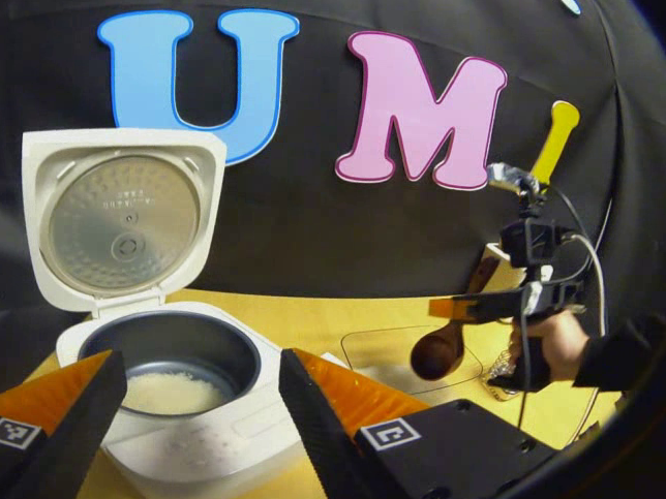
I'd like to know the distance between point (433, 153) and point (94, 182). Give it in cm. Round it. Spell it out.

fifty-nine centimetres

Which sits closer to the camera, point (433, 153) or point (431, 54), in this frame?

point (431, 54)

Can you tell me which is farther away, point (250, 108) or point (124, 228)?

point (250, 108)

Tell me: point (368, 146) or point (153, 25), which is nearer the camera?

point (153, 25)

